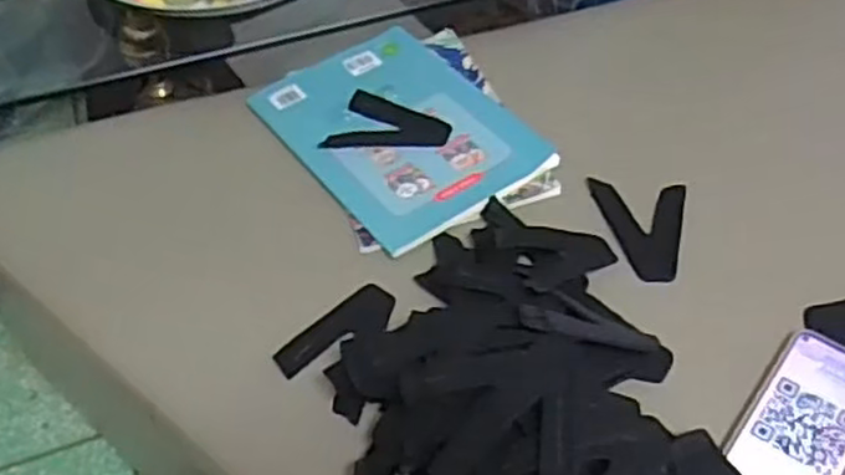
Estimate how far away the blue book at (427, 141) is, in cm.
80.0
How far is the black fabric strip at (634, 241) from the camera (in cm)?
72.3
